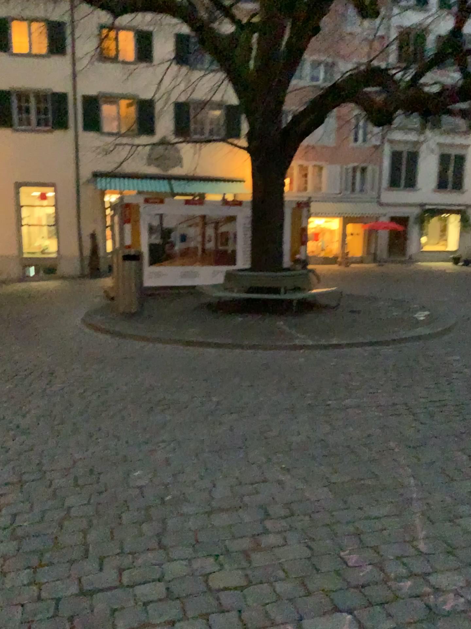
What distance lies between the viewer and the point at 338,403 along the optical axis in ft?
15.1

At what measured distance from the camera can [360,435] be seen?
3.83 m

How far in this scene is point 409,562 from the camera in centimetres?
232

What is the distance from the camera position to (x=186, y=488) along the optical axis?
9.80ft

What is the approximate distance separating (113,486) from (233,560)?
0.98m

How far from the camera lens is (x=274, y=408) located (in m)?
4.48

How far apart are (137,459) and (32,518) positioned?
827mm

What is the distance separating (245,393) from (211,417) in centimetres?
74

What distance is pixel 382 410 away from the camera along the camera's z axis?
438 cm

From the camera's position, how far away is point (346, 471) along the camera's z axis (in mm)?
3221

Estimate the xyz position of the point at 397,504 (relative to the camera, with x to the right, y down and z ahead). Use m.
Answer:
(0.89, 1.06, 2.83)

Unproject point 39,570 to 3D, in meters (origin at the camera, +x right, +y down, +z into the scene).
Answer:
(-0.84, 1.13, 2.25)

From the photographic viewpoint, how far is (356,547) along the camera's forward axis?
7.95 ft

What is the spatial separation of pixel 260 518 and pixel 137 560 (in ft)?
2.19

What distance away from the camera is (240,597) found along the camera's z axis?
82.4 inches

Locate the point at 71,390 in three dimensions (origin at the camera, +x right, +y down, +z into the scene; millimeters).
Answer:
(-1512, 768, 4824)

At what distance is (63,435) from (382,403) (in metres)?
2.66
